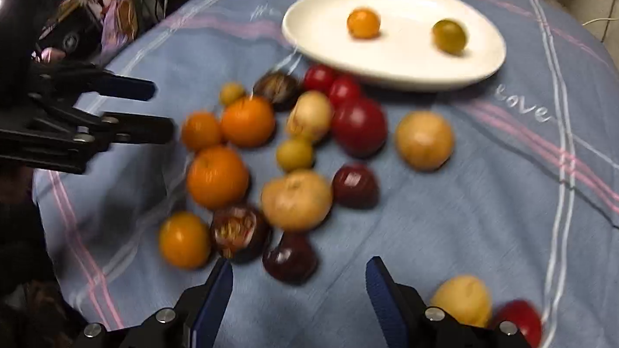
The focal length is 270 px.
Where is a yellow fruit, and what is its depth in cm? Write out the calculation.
Location: (296, 152)
Edges: (276, 158), (313, 150)
Span in the image = √((313 − 276)² + (158 − 150)²) = 38 px
Actual span ≈ 2.8 cm
Distance = focal length × actual span ÷ span in the image = 270 × 2.8 ÷ 38 = 19.9 cm
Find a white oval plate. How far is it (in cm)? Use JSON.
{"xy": [402, 58], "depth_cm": 23.7}
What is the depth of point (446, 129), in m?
0.17
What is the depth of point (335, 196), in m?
0.18
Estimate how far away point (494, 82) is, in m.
0.21
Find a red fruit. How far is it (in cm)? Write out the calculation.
Location: (359, 125)
Edges: (342, 105), (379, 148)
Span in the image = √((379 − 342)² + (148 − 105)²) = 57 px
Actual span ≈ 4.1 cm
Distance = focal length × actual span ÷ span in the image = 270 × 4.1 ÷ 57 = 19.4 cm
